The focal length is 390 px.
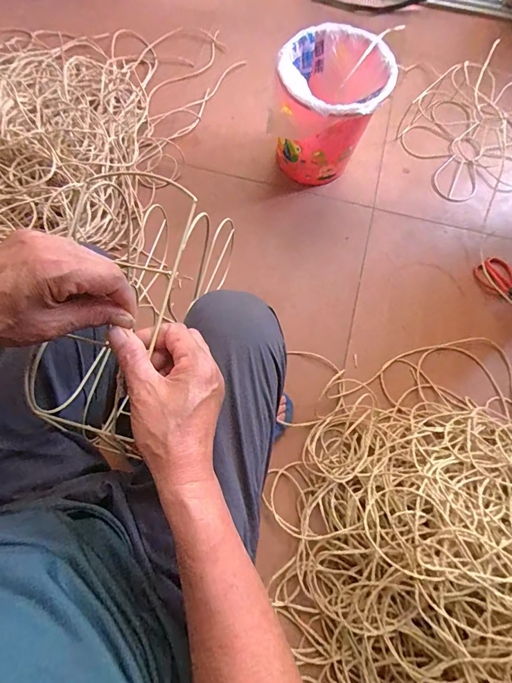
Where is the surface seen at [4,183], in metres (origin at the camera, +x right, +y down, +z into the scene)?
(-0.557, -0.351, 0.823)

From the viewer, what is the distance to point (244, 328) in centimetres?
41.9

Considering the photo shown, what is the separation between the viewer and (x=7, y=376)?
40.4 centimetres

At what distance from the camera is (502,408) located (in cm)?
90.4

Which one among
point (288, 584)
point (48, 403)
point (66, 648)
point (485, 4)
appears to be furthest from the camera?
point (485, 4)

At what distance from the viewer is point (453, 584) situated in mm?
679

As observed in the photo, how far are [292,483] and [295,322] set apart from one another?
14.17 inches

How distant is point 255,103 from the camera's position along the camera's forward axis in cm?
105.1

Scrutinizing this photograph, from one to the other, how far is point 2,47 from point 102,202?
1.768 ft

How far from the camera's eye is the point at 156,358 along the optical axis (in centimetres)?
35.3

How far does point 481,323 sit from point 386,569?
0.574 metres

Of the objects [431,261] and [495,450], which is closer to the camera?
[495,450]

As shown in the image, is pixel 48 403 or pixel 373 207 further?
pixel 373 207

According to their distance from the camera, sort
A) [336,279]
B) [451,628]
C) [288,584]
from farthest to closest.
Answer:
[336,279] > [288,584] > [451,628]

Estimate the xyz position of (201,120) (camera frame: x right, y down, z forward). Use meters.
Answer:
(-0.150, -0.602, 1.039)

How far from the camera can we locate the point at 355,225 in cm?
101.6

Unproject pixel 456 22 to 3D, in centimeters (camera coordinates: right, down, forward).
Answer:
(60.2, -96.3, 119.3)

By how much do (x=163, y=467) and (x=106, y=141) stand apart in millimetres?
884

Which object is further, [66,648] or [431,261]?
[431,261]

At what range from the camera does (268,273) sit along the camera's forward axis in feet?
3.189

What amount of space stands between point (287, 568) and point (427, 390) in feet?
1.559

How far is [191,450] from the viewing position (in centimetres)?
30.6

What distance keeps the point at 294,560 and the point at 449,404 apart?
1.522 ft
